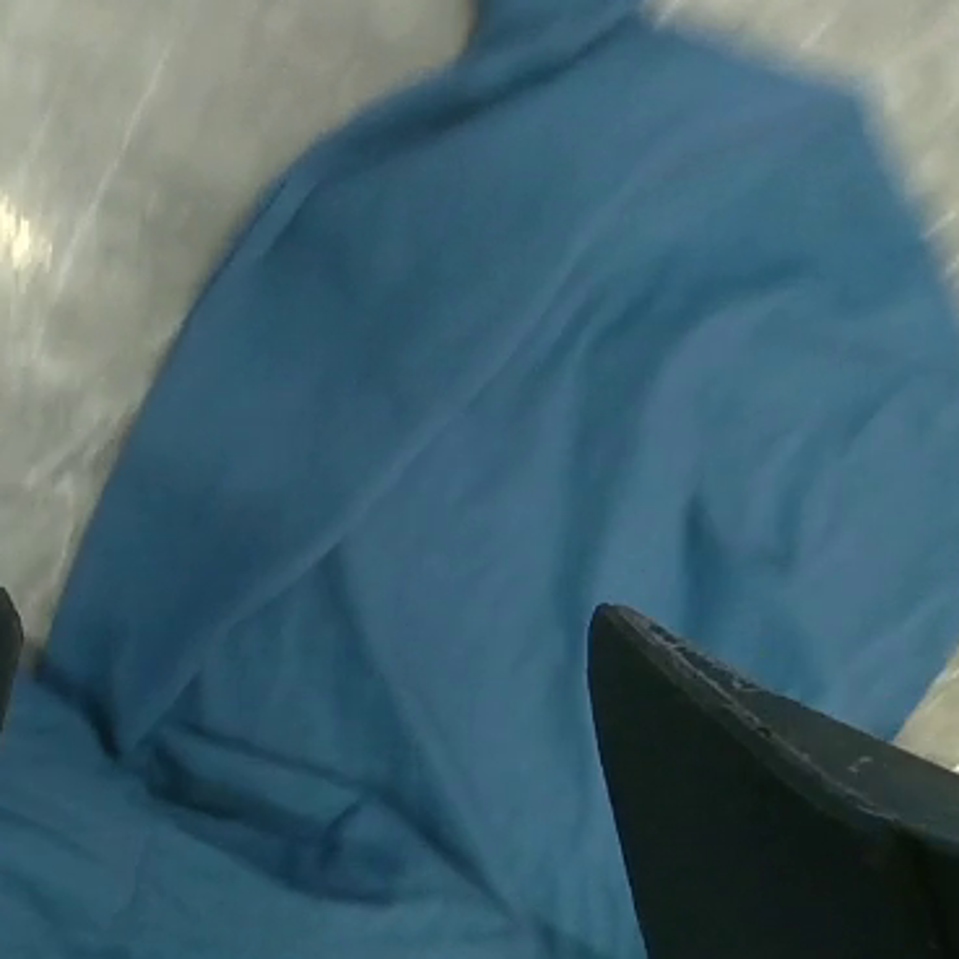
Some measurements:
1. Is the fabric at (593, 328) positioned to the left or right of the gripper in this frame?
Right.
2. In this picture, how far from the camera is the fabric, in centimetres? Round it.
38 centimeters.
